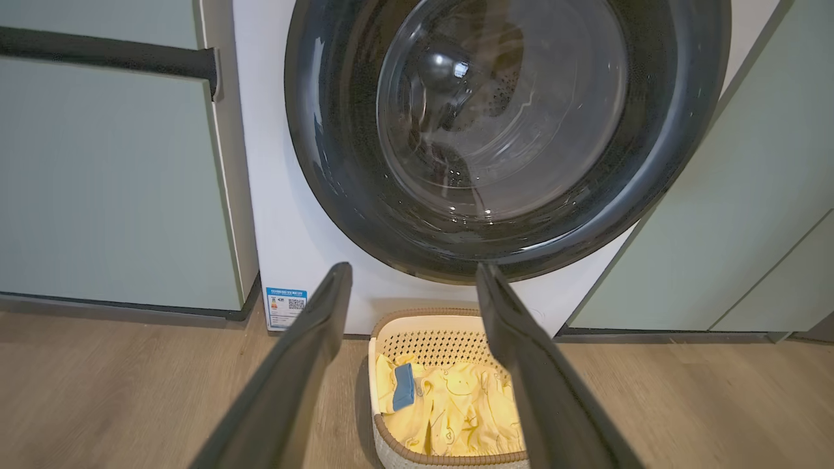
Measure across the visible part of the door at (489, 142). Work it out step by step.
Physical size ≈ 48.8 cm
Edges: (292, 142), (700, 142)
Size in the image = 700 - 292 = 408 px
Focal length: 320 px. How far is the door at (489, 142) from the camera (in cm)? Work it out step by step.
Distance from the camera = focal length · physical size / size in the image = 320 · 48.8 / 408 = 38.3 cm
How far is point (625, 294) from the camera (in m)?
0.63
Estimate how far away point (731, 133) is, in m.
0.43
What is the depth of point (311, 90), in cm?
33.6
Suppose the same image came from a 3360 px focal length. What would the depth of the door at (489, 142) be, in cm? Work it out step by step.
Distance from the camera = focal length · physical size / size in the image = 3360 · 48.8 / 408 = 401.9 cm
